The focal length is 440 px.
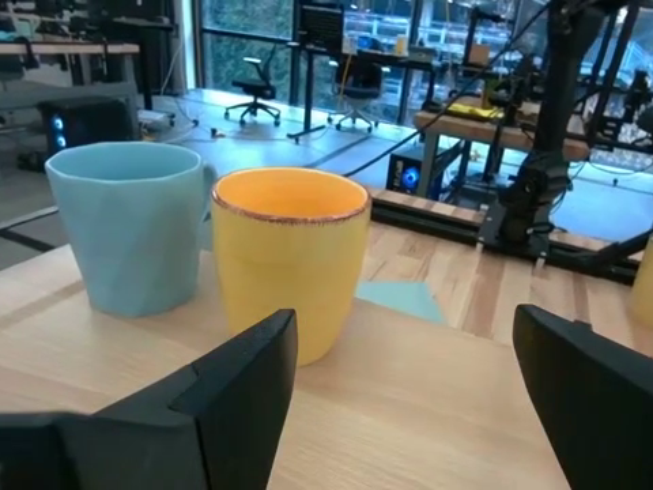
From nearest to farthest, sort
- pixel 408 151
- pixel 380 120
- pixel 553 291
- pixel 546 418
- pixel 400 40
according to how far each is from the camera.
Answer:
pixel 546 418 < pixel 553 291 < pixel 408 151 < pixel 400 40 < pixel 380 120

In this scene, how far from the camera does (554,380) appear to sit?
0.083 m

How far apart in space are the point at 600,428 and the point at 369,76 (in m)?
4.832

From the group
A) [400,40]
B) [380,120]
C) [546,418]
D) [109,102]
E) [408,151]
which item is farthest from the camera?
[380,120]

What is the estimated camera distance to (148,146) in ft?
1.067

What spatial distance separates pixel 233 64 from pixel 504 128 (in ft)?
13.122

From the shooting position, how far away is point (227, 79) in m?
5.207

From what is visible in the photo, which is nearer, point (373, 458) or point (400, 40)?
point (373, 458)

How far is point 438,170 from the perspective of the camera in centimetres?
244.5

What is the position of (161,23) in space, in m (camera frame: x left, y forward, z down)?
(1.279, 3.546, -1.724)

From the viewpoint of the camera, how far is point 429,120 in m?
2.018

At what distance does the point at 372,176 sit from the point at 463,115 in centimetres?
143.1

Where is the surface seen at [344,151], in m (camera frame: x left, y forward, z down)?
(-0.181, 4.123, -0.869)

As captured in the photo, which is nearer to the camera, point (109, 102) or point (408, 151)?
point (408, 151)

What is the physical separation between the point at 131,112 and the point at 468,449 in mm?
3559

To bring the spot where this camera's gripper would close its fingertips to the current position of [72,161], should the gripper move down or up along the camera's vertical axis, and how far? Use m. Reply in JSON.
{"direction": "up", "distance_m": 0.074}

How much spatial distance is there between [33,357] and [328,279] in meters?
0.179

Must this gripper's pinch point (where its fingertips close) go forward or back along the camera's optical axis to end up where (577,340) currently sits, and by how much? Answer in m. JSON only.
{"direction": "back", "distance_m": 0.030}

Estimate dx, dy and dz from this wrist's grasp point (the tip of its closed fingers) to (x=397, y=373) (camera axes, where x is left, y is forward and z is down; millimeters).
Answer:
(-26, 165, 61)

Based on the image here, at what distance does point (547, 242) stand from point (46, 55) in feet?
10.838

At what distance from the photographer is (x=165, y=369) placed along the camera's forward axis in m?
0.266

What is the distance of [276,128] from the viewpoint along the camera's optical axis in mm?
4665

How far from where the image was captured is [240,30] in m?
4.955

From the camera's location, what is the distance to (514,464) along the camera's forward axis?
0.217 m

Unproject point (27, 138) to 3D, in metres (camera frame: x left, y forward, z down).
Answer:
(1.962, 3.068, -0.705)

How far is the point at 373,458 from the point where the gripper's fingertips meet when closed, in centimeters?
14.1

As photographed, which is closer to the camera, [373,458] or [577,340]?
[577,340]
